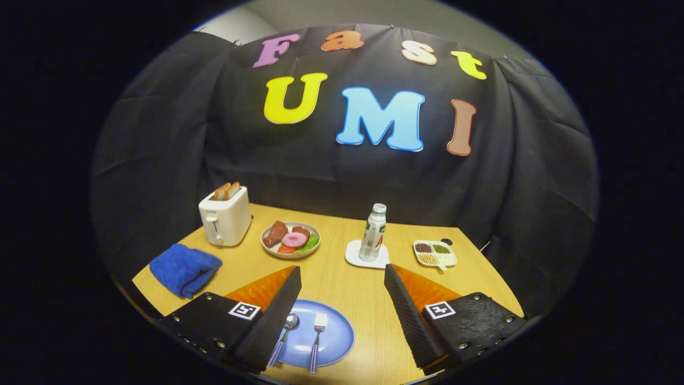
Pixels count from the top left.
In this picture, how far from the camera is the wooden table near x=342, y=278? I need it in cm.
40.0 centimeters
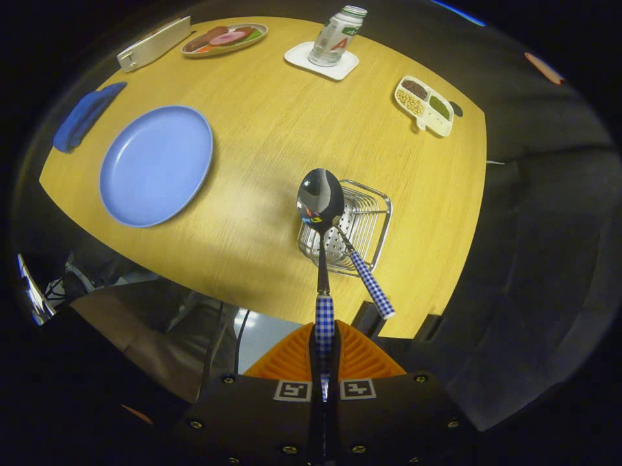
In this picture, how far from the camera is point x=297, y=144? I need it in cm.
28.8 centimeters
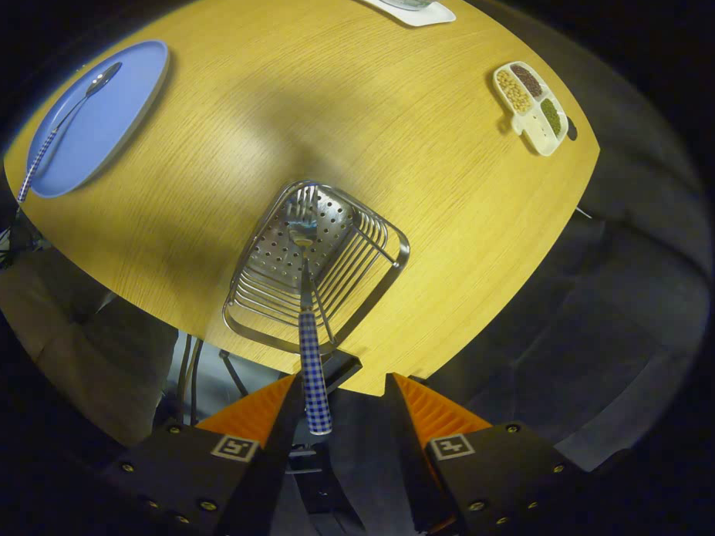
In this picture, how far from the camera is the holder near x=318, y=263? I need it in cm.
23.1 centimeters
